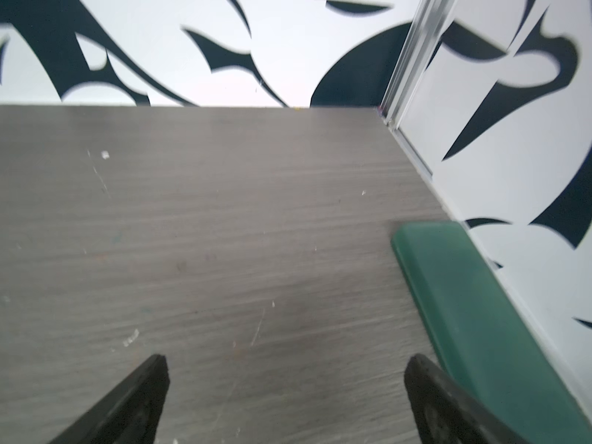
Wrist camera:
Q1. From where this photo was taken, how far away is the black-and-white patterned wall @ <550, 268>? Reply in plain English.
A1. Its depth is about 27.3 centimetres.

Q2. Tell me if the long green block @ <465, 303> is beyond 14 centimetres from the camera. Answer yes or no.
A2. yes

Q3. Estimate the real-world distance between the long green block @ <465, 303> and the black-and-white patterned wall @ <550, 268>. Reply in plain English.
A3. Just about 14.8 centimetres.

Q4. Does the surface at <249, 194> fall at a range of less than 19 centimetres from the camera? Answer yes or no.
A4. no

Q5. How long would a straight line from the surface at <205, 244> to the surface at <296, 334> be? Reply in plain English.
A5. It comes to 11.5 centimetres.

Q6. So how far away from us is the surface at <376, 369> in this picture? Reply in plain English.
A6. I'd estimate 19.1 centimetres.

